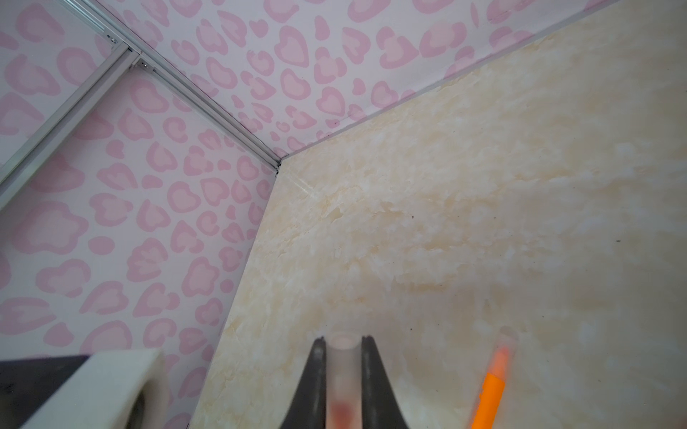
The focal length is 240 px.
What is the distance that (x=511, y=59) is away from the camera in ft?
1.212

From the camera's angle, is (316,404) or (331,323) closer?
(316,404)

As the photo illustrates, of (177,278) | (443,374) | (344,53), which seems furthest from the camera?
(177,278)

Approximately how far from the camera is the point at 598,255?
21.7 centimetres

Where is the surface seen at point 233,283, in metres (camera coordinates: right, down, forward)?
(-0.292, 0.171, 0.647)

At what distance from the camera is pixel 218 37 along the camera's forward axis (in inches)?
19.47

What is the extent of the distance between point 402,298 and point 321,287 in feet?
0.482

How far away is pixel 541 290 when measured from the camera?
230 millimetres

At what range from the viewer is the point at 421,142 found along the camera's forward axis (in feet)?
1.342

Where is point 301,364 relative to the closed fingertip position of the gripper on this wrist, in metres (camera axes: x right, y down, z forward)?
(-0.059, 0.160, 0.267)

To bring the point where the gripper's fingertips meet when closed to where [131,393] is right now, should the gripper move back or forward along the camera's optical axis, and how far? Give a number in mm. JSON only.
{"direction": "back", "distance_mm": 25}

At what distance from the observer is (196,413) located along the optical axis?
460 millimetres

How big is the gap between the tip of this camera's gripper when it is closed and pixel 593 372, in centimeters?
23.1

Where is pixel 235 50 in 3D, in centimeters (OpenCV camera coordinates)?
(-22.6, -32.9, 51.3)

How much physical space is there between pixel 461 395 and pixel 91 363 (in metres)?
0.278

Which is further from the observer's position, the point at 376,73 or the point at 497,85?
the point at 376,73

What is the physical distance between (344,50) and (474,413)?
545 millimetres

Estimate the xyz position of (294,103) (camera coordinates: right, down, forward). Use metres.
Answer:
(-0.116, -0.259, 0.594)

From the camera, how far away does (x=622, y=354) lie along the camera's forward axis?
0.605 feet

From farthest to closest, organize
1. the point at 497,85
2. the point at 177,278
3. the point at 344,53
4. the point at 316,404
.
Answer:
the point at 177,278 > the point at 344,53 > the point at 497,85 > the point at 316,404

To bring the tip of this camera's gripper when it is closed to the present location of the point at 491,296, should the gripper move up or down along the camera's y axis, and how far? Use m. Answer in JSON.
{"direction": "down", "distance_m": 0.029}

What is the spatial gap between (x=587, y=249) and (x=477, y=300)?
0.106 meters

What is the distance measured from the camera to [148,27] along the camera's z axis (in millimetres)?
506

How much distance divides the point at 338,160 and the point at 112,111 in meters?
0.481

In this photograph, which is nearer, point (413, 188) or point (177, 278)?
point (413, 188)

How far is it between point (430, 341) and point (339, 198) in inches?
11.27

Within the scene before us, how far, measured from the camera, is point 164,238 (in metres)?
0.543
